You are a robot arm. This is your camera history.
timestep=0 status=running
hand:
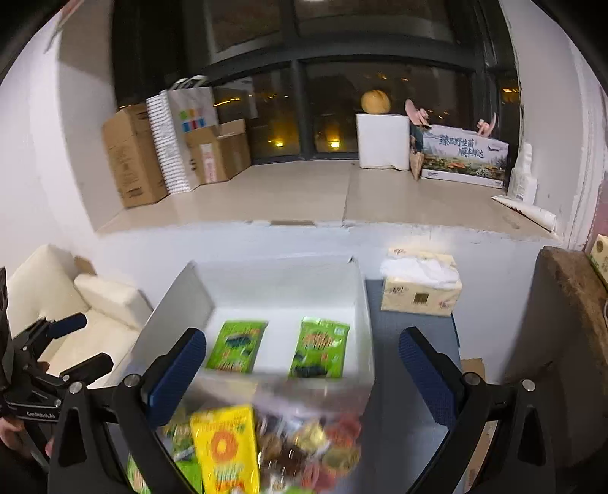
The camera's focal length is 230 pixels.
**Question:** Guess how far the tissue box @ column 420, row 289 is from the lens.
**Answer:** Somewhere near 0.333 m.

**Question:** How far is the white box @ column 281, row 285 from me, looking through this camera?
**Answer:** Somewhere near 0.393 m.

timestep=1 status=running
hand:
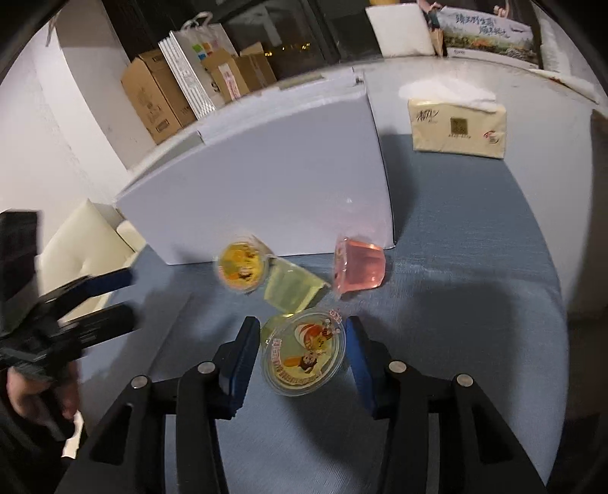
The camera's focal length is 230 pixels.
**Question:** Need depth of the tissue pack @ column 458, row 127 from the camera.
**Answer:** Somewhere near 0.201 m.

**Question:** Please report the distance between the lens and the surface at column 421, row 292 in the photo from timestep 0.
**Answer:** It's about 0.335 m away.

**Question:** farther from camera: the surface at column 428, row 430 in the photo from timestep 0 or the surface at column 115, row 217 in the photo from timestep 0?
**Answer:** The surface at column 115, row 217 in the photo from timestep 0 is the more distant one.

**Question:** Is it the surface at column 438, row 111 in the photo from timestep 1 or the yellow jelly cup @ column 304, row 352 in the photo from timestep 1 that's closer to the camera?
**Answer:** Should be the yellow jelly cup @ column 304, row 352 in the photo from timestep 1.

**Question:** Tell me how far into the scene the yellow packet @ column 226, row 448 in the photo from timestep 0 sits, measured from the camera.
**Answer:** 0.194 m, roughly.

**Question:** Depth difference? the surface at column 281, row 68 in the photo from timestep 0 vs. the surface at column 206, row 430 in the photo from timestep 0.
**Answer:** That's about 0.451 m.

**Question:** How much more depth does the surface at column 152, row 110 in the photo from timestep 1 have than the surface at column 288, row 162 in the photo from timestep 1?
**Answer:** Approximately 0.500 m.

